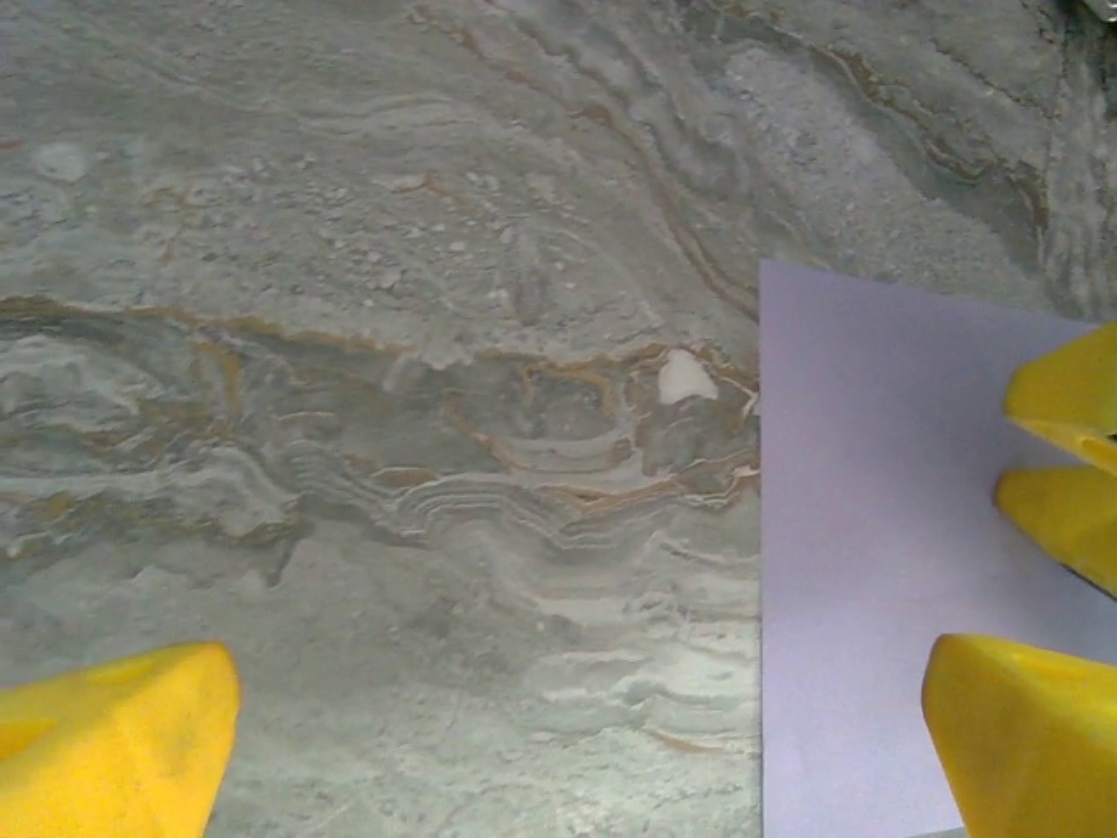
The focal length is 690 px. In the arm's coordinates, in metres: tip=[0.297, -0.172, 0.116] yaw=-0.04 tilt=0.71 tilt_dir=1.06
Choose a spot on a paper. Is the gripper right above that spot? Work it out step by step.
Paper: at (910, 524)
Where the gripper would land: (441, 609)
Gap right in the image ≈ 0.171 m
Gap up in the image ≈ 0.025 m
Image right, in the arm's axes = (cos(yaw), sin(yaw)) = (cos(-0.04), sin(-0.04)) = (0.999, -0.040)
Image up, in the arm's axes = (-sin(yaw), cos(yaw)) = (0.040, 0.999)
Move = gap right · image right + gap up · image up = 0.171 · (0.999, -0.040) + 0.025 · (0.040, 0.999) = (0.172, 0.018) m
Goal = tip + move = (0.297, -0.172) + (0.172, 0.018) = (0.469, -0.154) m
Length of the move = √(0.172² + 0.018²) = 0.173 m
Lined up (within 0.02 m)? 0.173 ≥ 0.02, so no
